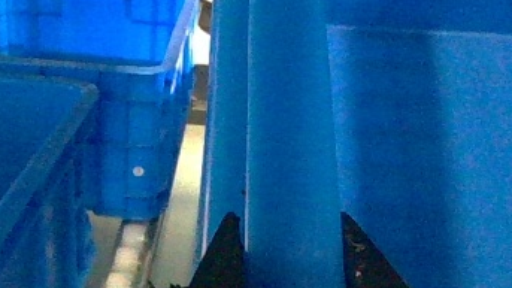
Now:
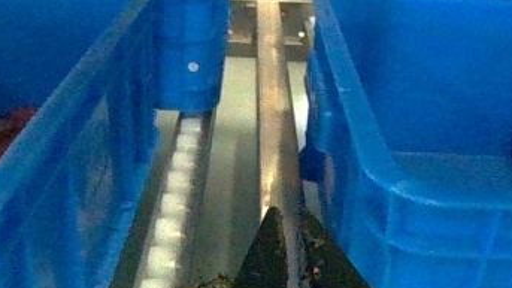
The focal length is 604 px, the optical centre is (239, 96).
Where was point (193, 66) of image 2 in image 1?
[138, 171]
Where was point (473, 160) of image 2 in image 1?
out of view
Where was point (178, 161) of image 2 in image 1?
[113, 286]
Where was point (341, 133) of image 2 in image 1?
out of view
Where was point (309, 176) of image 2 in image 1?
out of view
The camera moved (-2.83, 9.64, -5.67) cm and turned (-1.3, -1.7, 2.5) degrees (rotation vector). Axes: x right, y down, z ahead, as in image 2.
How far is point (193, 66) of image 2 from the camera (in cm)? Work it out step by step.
Same point in image 1: (138, 171)
Lens distortion: small
Corrected for the turn = (138, 171) rotated by (1.3, 1.7, -2.5) degrees = (160, 161)
Shift in y = 161 - 66 = 95 px
Pixels from centre = 161 - 96 = 65 px
Depth = (focal length * move down - pixels from centre * move ahead) / shift = (604 * 9.64 - 65 * (-5.67)) / 95 = (5822.56 - (-368.55)) / 95 = 6191.11 / 95 = 65.2 cm
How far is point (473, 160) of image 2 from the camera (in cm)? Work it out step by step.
Same point in image 1: out of view, so can't triangulate
Depth by eye ≈ 59.4 cm
